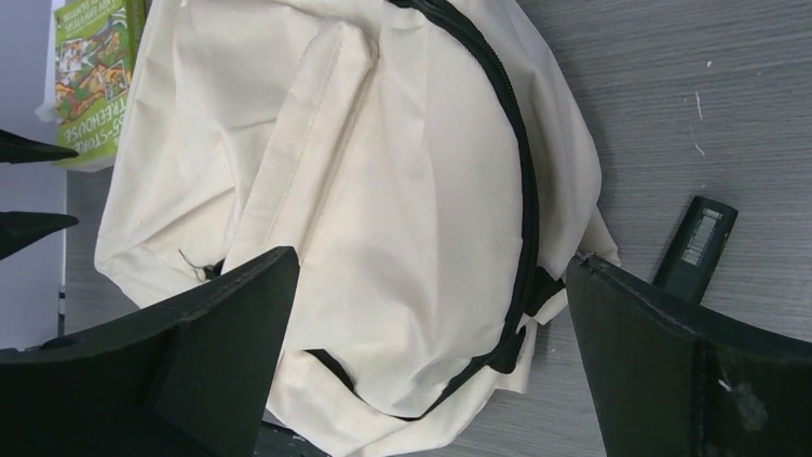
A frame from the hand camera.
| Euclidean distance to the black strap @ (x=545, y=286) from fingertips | 12.2 centimetres |
